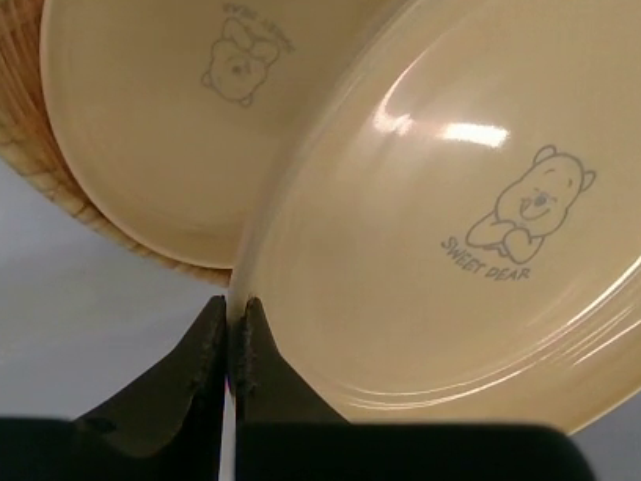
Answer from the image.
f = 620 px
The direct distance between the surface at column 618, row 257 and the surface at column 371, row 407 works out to 9.8 centimetres.
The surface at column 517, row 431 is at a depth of 3.6 centimetres.
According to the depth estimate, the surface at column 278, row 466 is 3.3 centimetres from the camera.
